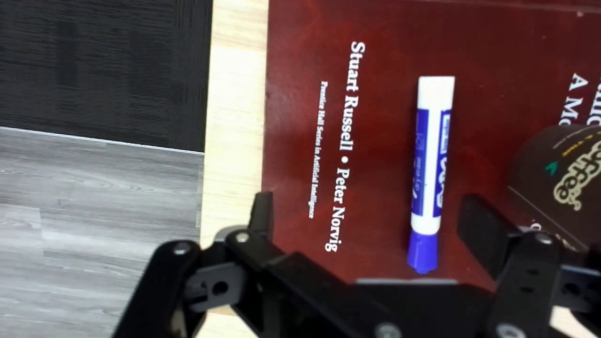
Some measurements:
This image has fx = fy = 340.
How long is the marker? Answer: 12.4 cm
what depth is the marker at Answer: 18.9 cm
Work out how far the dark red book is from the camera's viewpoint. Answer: 19.6 cm
